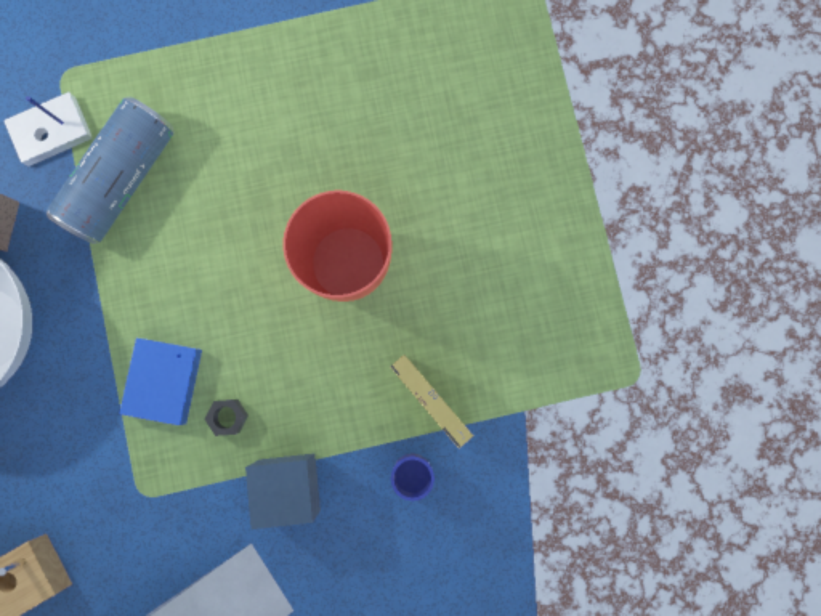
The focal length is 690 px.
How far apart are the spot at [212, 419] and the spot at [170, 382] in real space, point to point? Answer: 51 millimetres
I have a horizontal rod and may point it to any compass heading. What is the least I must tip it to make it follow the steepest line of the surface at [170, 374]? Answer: 0°
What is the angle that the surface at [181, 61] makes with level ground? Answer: 0°
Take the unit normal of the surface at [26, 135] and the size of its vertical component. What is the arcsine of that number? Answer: 88°
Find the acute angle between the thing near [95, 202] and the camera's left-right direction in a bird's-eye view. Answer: 58°
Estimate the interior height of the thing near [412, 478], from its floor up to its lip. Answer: 25 millimetres
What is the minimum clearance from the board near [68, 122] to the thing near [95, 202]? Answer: 24 millimetres
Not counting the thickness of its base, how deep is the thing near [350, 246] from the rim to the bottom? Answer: 98 millimetres
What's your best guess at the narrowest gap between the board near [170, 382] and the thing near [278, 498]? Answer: 76 millimetres
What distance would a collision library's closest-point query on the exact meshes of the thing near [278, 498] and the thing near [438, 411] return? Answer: 107 millimetres
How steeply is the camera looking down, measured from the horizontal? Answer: 84°
